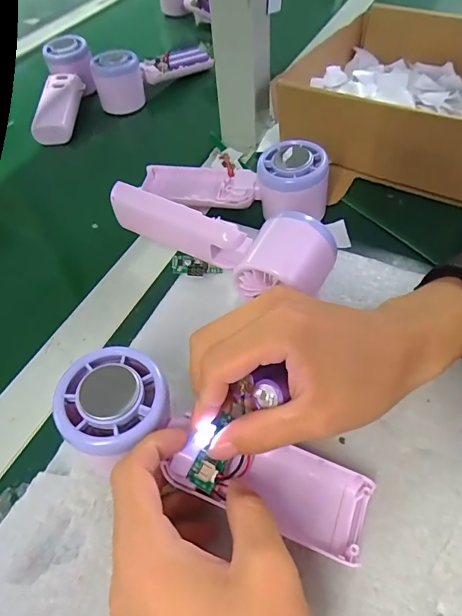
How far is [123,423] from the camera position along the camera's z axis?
0.21 meters

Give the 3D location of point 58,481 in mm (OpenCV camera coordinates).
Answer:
(-97, 98, 246)

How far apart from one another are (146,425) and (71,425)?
3.6cm

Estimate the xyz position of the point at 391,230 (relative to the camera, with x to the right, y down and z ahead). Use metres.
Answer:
(0.136, -0.065, 0.368)

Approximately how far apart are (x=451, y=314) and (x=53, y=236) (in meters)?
0.73

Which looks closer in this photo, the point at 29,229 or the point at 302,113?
the point at 302,113

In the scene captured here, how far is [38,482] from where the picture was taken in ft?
0.81

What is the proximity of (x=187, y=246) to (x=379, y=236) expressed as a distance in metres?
0.16

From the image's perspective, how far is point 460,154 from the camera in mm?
343

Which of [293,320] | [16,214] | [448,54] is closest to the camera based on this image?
[293,320]

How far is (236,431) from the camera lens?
0.21m

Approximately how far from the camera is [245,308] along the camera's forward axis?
0.22m

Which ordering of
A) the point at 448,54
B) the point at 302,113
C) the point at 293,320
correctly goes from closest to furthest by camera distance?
the point at 293,320
the point at 302,113
the point at 448,54

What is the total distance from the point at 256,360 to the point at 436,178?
0.27m

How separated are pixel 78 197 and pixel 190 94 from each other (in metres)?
0.29

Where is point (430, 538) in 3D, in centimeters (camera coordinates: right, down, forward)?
(10.0, 11.6, 21.8)

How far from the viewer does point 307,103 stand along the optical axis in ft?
1.25

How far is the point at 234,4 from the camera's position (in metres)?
0.35

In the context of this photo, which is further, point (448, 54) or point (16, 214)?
point (16, 214)

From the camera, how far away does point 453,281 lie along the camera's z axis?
24.8cm

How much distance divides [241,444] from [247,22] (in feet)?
1.13

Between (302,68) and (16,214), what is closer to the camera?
(302,68)

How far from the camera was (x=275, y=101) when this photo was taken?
0.41 metres
